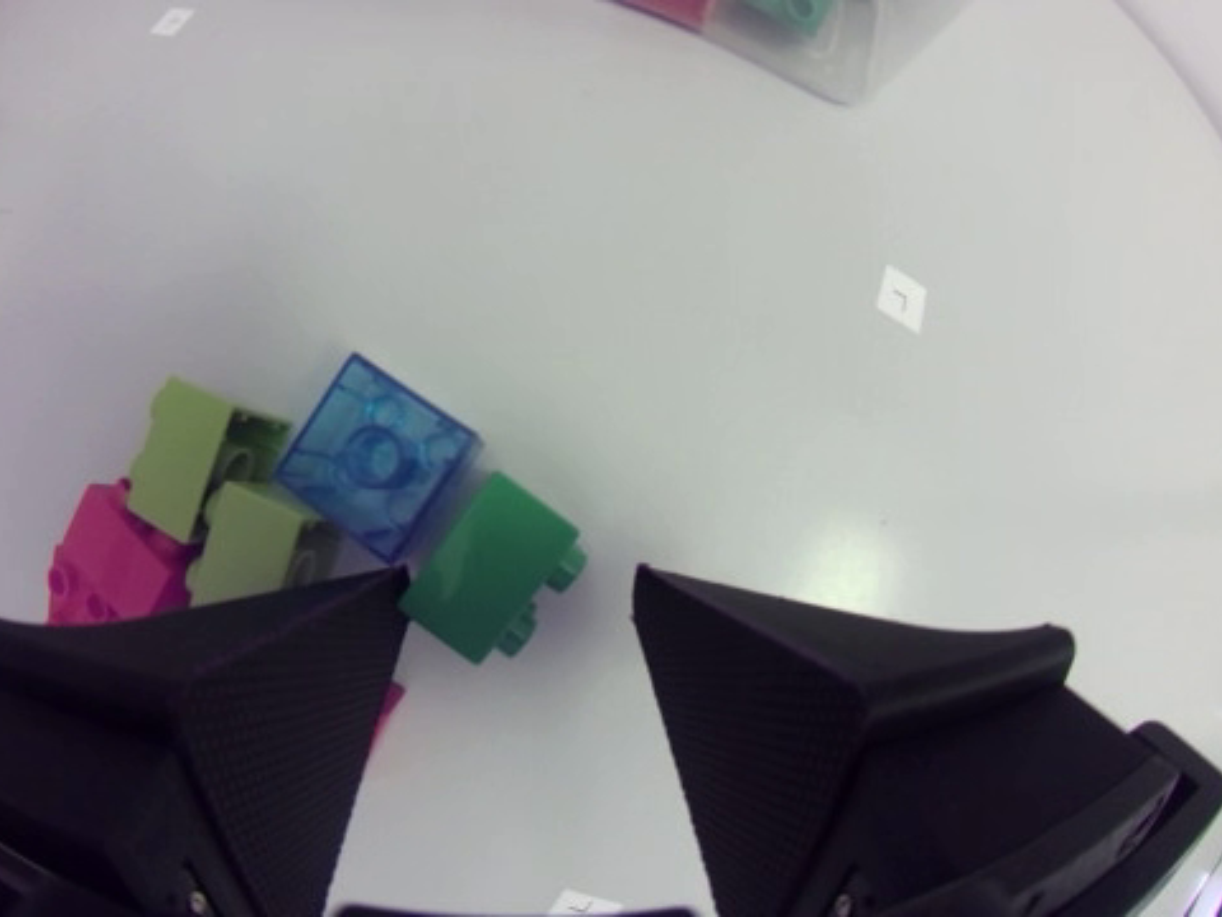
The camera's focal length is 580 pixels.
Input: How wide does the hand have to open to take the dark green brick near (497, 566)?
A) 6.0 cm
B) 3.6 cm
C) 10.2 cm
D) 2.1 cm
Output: D
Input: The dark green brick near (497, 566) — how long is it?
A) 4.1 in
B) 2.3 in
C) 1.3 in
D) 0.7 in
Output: C
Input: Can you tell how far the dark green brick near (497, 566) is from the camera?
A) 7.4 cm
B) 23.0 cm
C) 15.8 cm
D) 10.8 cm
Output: D
